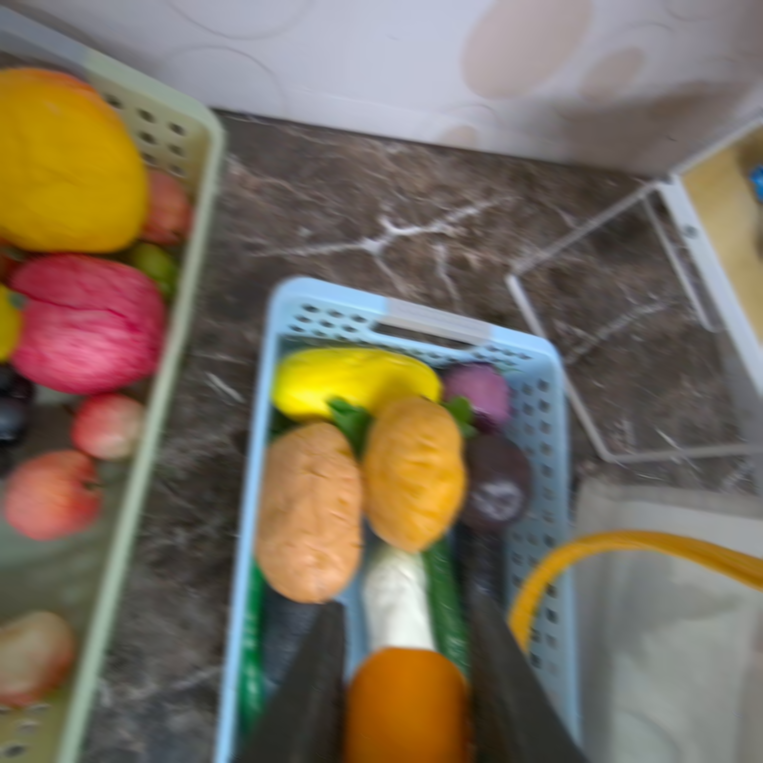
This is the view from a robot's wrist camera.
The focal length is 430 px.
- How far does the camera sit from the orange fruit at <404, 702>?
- 3.0 inches
